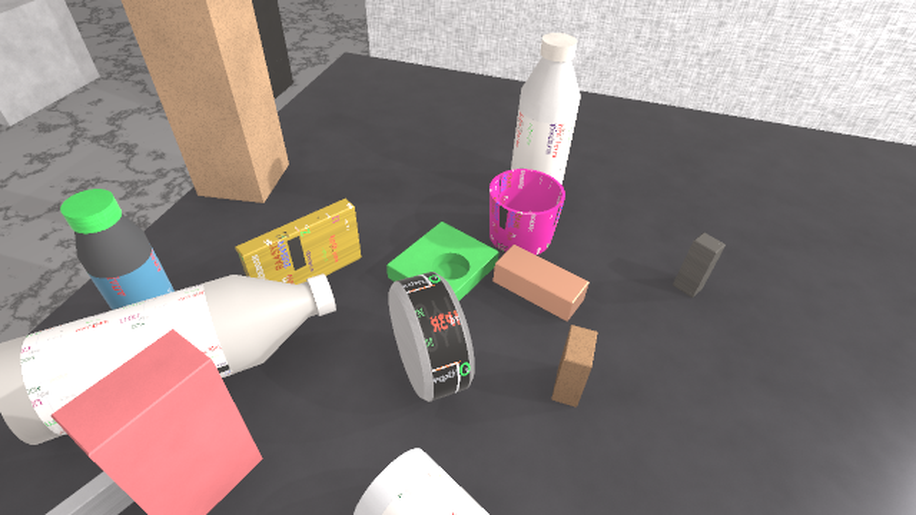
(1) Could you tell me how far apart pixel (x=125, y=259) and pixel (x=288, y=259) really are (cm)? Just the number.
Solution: 11.1
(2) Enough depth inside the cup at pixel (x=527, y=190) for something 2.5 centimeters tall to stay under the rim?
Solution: yes
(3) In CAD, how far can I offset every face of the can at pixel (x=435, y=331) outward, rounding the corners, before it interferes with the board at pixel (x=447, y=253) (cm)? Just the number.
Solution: 2.1
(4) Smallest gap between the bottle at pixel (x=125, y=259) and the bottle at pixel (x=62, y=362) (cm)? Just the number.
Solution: 0.6
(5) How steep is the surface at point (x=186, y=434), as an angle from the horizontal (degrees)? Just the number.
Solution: 90
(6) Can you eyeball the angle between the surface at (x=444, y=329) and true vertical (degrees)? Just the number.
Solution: 55
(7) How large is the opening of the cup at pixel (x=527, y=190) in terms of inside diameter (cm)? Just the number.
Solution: 6.3
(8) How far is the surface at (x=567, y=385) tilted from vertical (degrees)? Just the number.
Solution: 0
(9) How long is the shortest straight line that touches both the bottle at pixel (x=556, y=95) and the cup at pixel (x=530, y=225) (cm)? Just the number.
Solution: 1.5
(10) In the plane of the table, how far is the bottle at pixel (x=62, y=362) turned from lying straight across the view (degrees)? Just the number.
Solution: 27
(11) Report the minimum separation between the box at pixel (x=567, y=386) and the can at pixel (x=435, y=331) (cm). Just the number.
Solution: 5.8
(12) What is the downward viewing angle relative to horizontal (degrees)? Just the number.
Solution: 44
